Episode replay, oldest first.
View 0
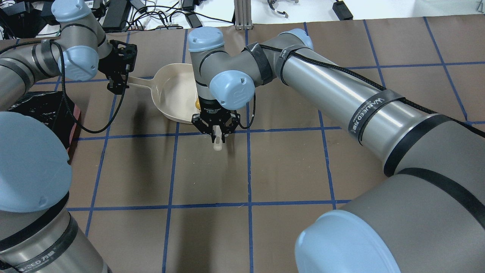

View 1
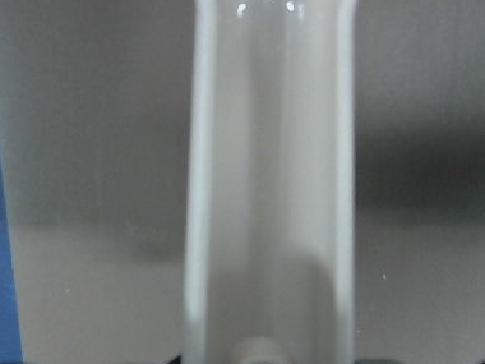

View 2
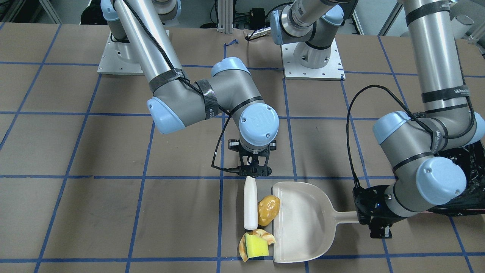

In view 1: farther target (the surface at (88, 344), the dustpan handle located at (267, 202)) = The surface at (88, 344)
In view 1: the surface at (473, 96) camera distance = 20.5 cm
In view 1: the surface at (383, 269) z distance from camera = 21.8 cm
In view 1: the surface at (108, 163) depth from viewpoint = 20.3 cm
